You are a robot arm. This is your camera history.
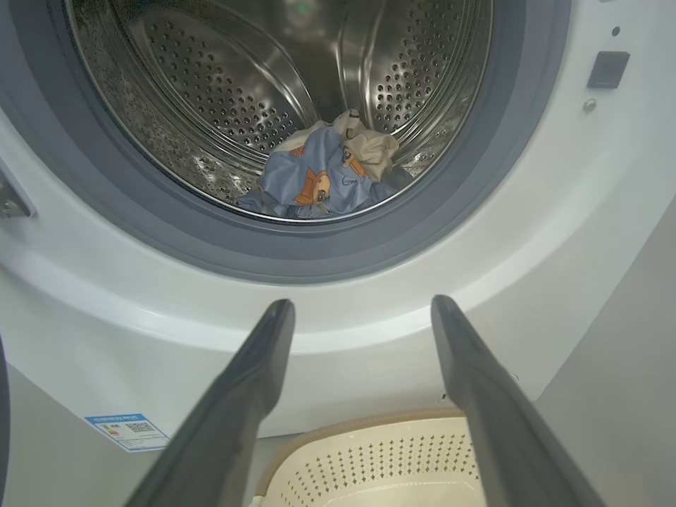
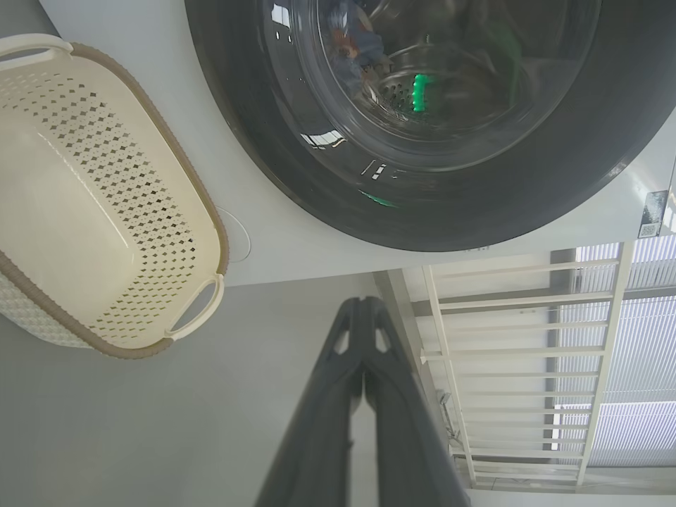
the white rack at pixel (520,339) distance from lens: 163.1 cm.
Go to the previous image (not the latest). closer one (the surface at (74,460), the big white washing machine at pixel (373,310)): The big white washing machine at pixel (373,310).
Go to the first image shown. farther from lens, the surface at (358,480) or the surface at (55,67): The surface at (358,480).
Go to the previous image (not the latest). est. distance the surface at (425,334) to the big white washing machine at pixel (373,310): 5.8 cm.
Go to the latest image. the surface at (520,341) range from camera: 163.6 cm.
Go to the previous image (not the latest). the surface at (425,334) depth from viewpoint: 33.0 cm.
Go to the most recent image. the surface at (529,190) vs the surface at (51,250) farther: The surface at (51,250).
